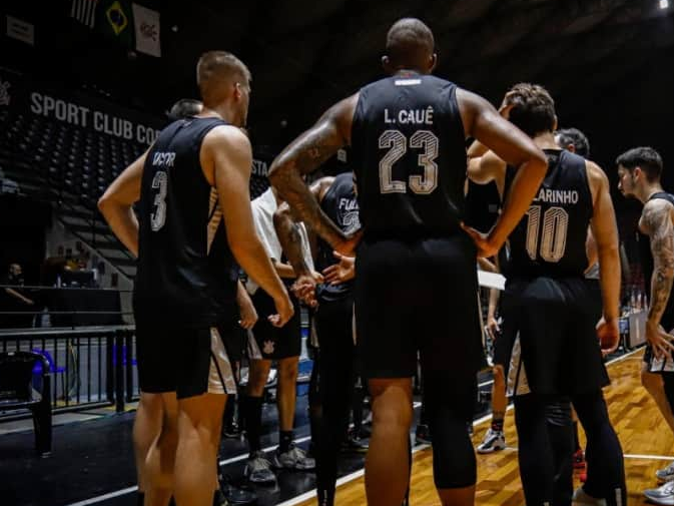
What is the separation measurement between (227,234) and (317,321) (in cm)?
78

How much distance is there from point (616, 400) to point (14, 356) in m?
5.53

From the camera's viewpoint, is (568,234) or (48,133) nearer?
(568,234)

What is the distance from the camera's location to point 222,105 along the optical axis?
7.20 feet

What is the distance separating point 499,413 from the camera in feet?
13.1

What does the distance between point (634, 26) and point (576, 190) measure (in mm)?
21017

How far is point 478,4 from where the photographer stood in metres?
15.5

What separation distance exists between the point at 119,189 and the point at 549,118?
172 cm

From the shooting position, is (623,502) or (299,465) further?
(299,465)

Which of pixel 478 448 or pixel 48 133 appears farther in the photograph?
pixel 48 133

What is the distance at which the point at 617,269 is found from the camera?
2.18 meters

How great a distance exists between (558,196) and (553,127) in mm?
286

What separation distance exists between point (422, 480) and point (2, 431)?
4047mm

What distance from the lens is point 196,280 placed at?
199 cm

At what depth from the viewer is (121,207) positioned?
2.47 meters

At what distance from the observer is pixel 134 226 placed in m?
2.51

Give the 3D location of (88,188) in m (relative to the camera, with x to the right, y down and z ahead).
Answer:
(-4.97, -1.29, 12.45)

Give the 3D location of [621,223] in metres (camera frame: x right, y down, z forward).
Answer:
(13.23, -1.37, 25.37)

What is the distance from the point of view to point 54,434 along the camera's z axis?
204 inches

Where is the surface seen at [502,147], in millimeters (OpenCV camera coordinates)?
(507, -324, 1722)

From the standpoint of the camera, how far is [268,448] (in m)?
4.26

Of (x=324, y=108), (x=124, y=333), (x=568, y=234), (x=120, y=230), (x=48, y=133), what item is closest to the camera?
(x=568, y=234)

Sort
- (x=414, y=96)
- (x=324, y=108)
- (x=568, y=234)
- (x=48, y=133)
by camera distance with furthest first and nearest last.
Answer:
(x=324, y=108)
(x=48, y=133)
(x=568, y=234)
(x=414, y=96)
